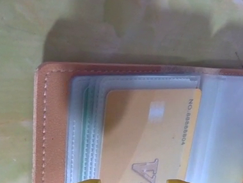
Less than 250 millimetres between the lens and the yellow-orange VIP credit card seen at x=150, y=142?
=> Yes.
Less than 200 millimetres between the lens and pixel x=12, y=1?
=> Yes.
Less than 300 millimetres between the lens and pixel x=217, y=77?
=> Yes.
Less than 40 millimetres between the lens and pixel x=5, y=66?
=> No.
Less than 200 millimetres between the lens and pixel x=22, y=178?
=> Yes.
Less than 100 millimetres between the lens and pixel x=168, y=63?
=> No.
